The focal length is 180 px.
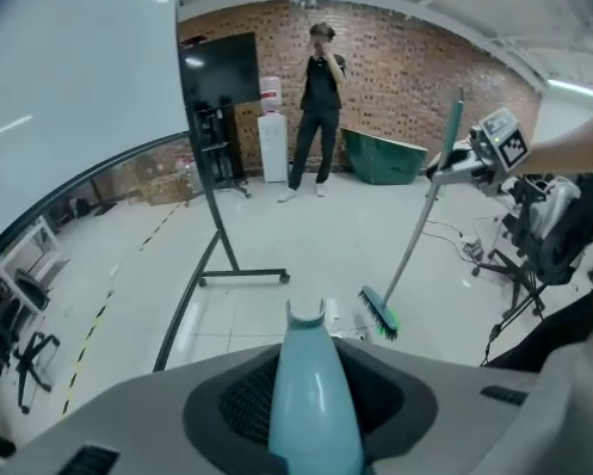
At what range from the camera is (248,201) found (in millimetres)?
1902

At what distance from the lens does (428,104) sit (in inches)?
74.85

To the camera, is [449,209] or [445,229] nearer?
[445,229]

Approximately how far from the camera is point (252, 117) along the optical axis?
2.12 m

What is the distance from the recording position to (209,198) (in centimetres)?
70.1

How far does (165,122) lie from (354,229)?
1314 millimetres

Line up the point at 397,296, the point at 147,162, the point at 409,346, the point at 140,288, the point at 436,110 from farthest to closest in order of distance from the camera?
the point at 147,162, the point at 436,110, the point at 140,288, the point at 397,296, the point at 409,346

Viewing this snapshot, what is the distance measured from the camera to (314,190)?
2.05 meters

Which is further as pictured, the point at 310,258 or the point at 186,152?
the point at 186,152

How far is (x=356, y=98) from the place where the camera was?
197.6 cm

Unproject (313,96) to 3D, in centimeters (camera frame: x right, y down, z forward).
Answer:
(14.1, -132.7, 145.6)

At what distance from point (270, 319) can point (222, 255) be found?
62.1cm

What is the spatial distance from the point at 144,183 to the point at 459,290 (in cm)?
355.6

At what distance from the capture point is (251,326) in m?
0.79

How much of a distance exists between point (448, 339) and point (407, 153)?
2.10 meters

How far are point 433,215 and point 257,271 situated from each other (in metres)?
1.75

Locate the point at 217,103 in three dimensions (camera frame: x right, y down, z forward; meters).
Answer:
(-0.780, -1.334, 1.498)

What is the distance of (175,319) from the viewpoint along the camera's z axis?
430mm

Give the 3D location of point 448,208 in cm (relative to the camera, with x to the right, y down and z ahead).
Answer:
(170.7, -36.4, 165.6)

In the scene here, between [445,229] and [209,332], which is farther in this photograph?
[445,229]

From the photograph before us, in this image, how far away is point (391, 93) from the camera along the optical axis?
1892 millimetres

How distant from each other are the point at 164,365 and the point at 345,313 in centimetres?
76.1

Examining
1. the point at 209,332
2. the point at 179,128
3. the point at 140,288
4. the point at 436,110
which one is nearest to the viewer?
the point at 179,128
